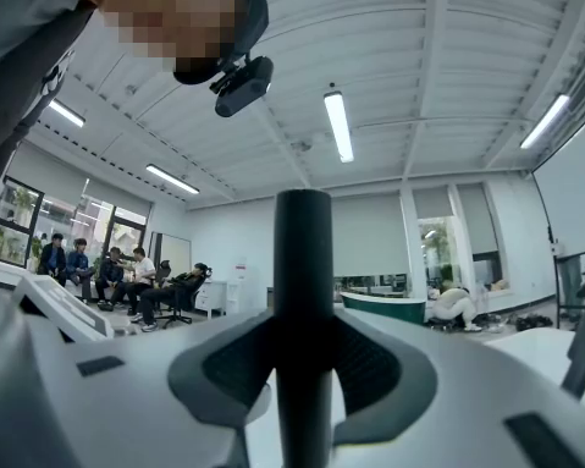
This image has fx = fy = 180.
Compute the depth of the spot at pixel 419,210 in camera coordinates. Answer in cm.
It's 296.3 cm away.
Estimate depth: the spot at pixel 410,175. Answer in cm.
About 285.2 cm from the camera.
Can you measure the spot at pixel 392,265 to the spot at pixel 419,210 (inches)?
~45.2 in
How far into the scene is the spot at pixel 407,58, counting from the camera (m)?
The depth is 1.124 m.
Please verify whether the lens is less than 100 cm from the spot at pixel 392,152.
No
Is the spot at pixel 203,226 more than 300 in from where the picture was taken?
No
